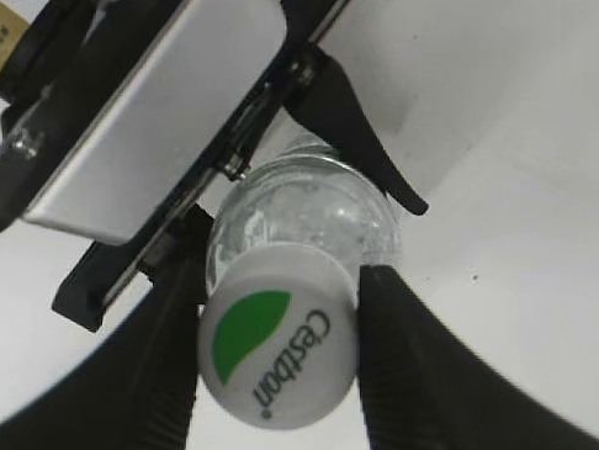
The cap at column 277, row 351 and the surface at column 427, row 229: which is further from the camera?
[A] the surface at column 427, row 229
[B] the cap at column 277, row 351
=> [A]
